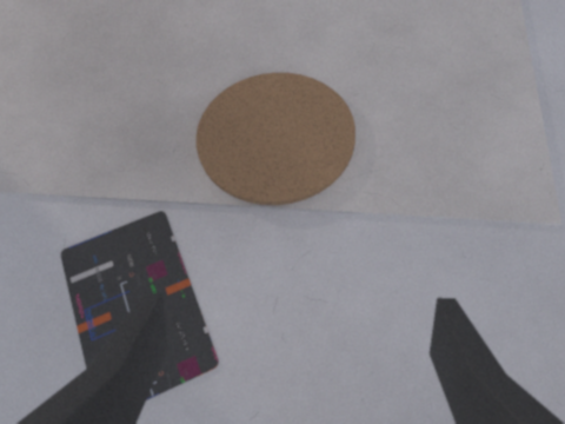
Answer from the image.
camera depth of point [287, 152]: 25.5 cm
est. distance the coaster at [276, 138] to the card at [120, 280]: 10.7 cm
distance from camera to the card at [120, 280]: 23.4 cm
distance point [411, 88] to point [287, 152]: 8.4 cm
the coaster at [276, 138] depth (from camera): 26.0 cm
distance between point [277, 88] and point [163, 97]: 6.7 cm
distance camera to point [407, 66]: 28.3 cm
sensor-to-point [214, 33] distance: 30.8 cm
